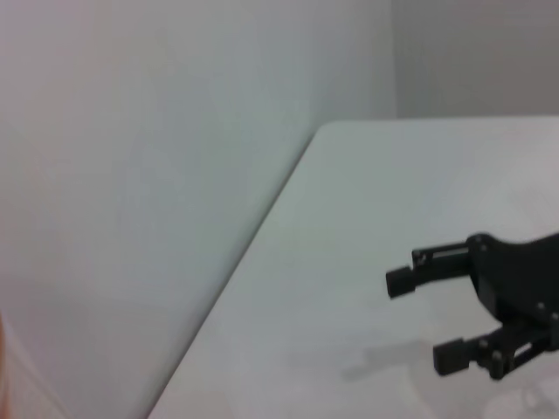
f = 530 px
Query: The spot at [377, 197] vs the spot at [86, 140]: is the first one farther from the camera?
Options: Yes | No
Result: Yes
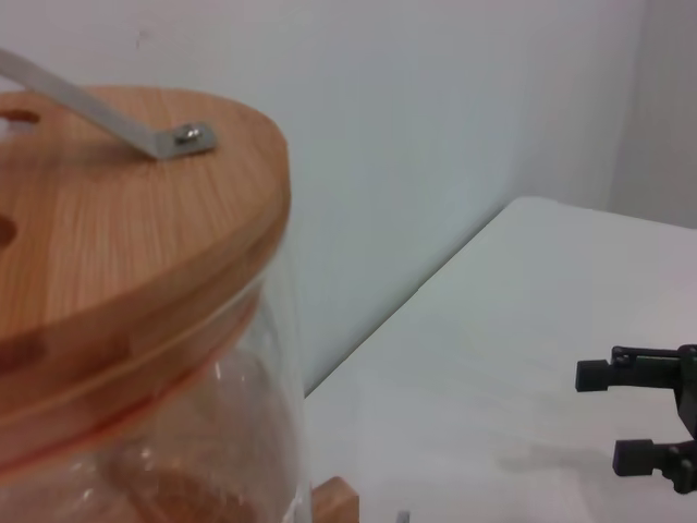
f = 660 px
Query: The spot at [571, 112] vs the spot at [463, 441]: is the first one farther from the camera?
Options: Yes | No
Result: Yes
